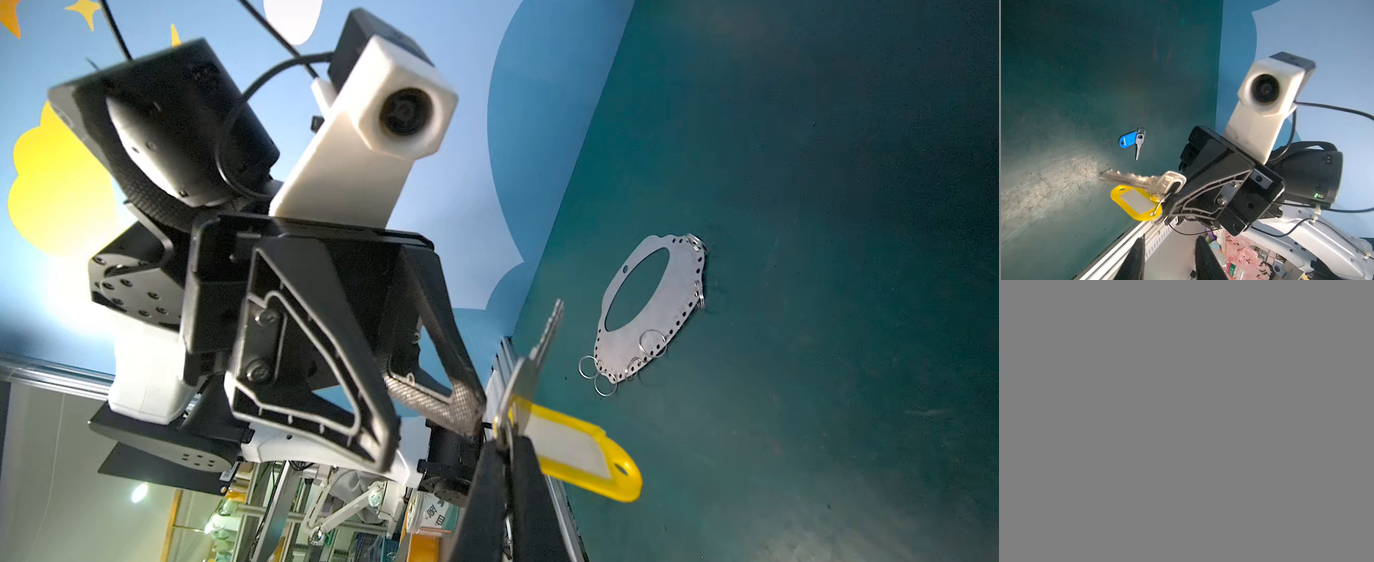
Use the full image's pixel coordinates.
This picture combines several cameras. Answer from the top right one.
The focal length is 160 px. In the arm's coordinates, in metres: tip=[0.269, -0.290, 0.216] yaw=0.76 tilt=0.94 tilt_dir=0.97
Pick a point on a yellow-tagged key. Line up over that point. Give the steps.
Yellow-tagged key: at (1140, 178)
Going straight down, the gripper lands at: (1043, 166)
Gap right in the image: about 0.006 m
Gap up in the image: about 0.031 m, after correcting for the viewing angle (in raw pixels, the point is below the landing spot)
Image right, in the arm's axes = (cos(yaw), sin(yaw)) = (cos(0.76), sin(0.76)) = (0.725, 0.689)
Image up, in the arm's axes = (-sin(yaw), cos(yaw)) = (-0.689, 0.725)
Move = gap right * image right + gap up * image up = 0.006 * (0.725, 0.689) + 0.031 * (-0.689, 0.725) = (-0.017, 0.027) m
Goal = tip + move = (0.269, -0.290) + (-0.017, 0.027) = (0.252, -0.263) m
Length of the move = sqrt((-0.017)^2 + 0.027^2) = 0.032 m
Lined up before moving (within 0.02 m)? 0.032 >= 0.02, so no
